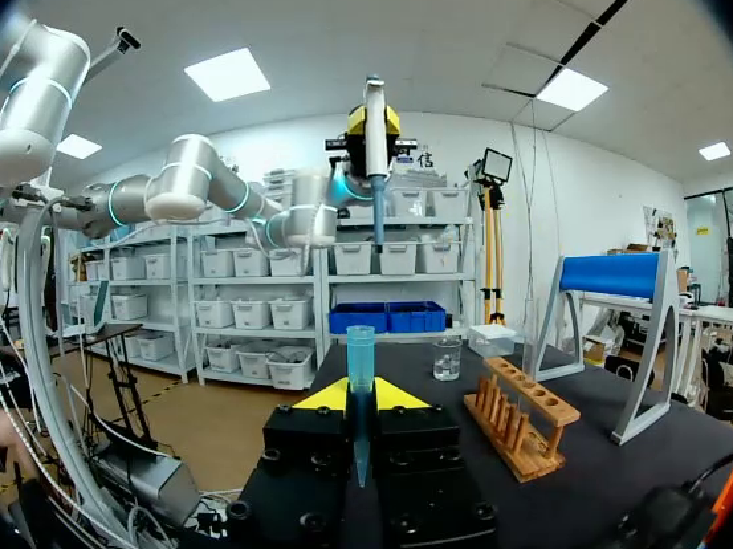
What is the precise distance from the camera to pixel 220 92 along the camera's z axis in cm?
184.1

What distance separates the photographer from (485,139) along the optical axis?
2539mm

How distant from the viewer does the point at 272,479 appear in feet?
0.20

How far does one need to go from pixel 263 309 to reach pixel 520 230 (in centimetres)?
254.3

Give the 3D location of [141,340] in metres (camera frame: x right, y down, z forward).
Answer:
(-2.343, 0.671, 2.149)

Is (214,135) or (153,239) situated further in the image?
(214,135)

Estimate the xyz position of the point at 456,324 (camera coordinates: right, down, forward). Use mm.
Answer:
(712, 390, 2106)

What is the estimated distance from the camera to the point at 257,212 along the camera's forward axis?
0.77 metres

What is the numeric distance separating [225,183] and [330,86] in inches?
81.39

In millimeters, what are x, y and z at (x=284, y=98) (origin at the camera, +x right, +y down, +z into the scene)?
(-769, -1664, 2184)

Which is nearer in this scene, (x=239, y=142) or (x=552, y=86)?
(x=552, y=86)

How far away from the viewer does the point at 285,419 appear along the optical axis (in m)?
0.08

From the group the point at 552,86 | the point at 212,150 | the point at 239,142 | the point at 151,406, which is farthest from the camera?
the point at 239,142

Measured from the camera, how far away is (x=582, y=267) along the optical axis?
0.42 metres

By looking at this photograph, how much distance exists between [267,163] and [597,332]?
13.675 ft

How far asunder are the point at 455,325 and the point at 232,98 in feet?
9.28

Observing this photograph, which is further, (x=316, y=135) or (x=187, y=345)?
(x=316, y=135)

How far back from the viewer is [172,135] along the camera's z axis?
2397mm

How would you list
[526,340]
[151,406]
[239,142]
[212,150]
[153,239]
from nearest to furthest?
[526,340], [212,150], [151,406], [153,239], [239,142]

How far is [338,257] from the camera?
1.99m

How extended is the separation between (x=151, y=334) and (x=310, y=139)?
270.7 centimetres

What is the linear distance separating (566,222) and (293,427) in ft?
11.26

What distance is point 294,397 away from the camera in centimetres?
198.6
